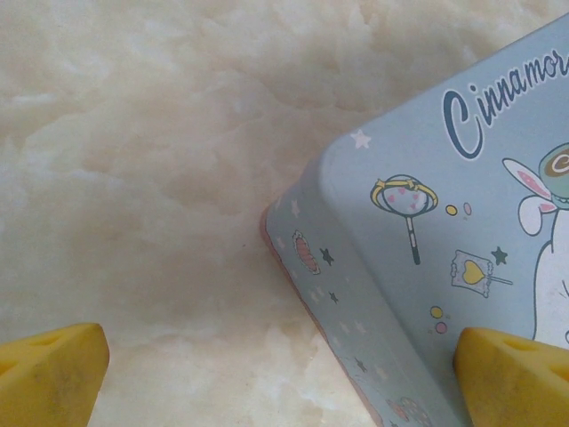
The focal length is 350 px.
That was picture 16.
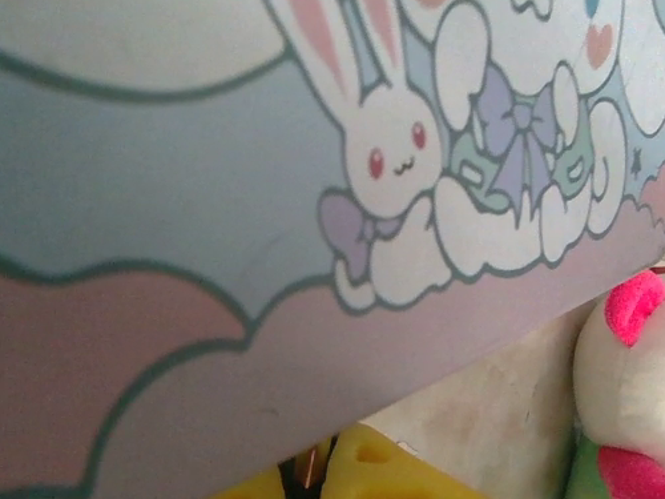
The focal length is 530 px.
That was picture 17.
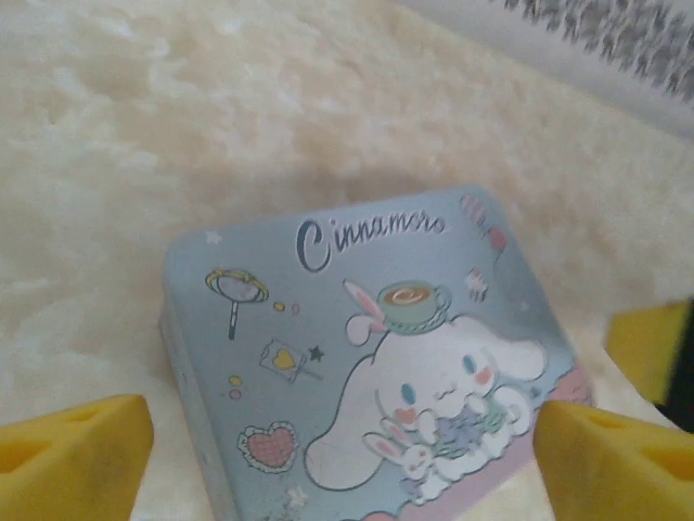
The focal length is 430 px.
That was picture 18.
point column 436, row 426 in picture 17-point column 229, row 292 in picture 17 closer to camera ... point column 229, row 292 in picture 17
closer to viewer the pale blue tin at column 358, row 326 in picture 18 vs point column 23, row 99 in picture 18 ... the pale blue tin at column 358, row 326 in picture 18
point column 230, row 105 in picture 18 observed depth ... 11.1 inches
